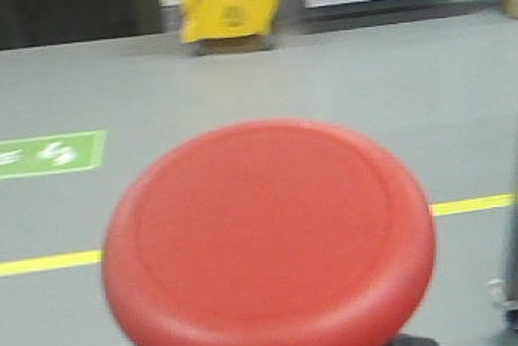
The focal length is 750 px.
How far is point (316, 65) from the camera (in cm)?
291.3
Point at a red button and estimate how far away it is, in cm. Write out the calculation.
Position in the image: (271, 251)
Opposite edges: (103, 254), (435, 254)
Size in the image = 435 - 103 = 332 px
True size ≈ 4.3 cm
Distance from the camera = focal length · true size / size in the image = 750 · 4.3 / 332 = 9.7 cm
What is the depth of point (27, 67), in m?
3.145
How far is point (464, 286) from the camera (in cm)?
173.7
